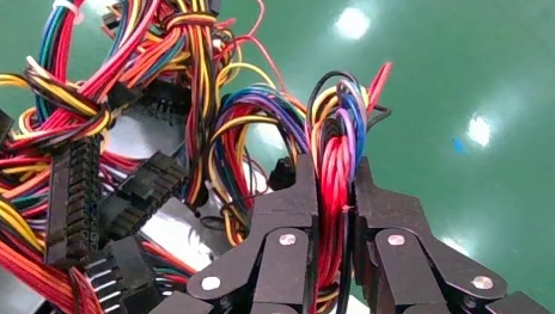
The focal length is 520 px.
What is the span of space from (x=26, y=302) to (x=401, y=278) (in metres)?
0.207

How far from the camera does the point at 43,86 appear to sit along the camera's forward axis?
23.3 centimetres

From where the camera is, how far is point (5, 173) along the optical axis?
231 millimetres

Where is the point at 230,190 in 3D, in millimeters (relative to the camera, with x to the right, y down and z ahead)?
(-27, 19, 299)

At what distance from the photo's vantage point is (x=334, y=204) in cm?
14.2

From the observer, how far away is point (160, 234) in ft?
0.982

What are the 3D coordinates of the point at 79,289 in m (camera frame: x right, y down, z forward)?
(-0.084, 0.056, 0.223)

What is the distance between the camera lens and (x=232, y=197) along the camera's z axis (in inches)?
11.77

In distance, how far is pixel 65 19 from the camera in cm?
25.2

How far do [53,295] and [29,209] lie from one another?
38 millimetres

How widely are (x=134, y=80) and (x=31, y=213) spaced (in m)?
0.090

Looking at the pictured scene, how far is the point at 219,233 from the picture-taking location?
12.40 inches

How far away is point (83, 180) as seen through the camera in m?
0.223

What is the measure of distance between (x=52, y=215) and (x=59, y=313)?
55mm

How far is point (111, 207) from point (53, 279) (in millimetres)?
46

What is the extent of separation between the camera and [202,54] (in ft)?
1.046

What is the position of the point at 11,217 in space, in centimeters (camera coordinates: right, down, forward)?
(-10.6, 2.4, 21.0)
